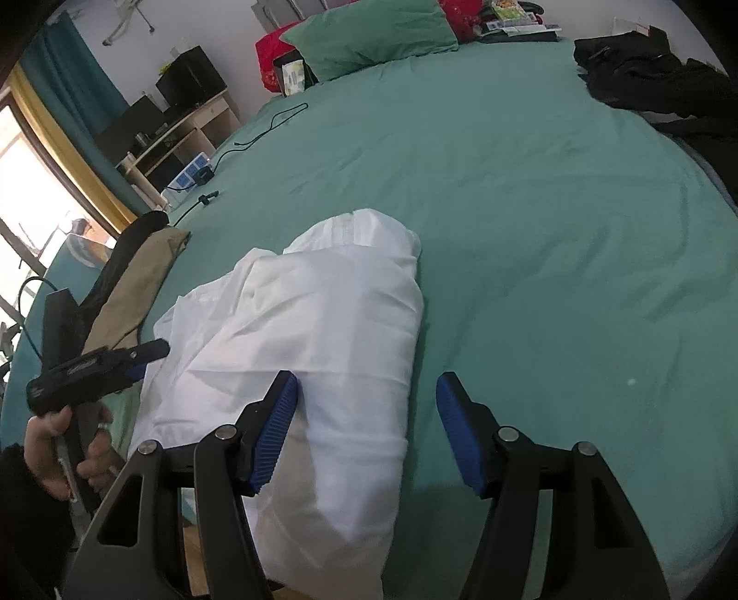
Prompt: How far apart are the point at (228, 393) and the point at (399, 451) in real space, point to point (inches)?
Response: About 3.9 inches, straight-line.

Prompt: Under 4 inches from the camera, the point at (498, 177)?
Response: no

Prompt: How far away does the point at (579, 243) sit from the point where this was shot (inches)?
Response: Close to 6.3 inches.

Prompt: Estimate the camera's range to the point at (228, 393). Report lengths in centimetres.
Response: 14.4 centimetres, roughly.

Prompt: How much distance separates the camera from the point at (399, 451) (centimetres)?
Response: Roughly 11.7 centimetres.

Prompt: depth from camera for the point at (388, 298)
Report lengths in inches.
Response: Close to 5.9 inches.

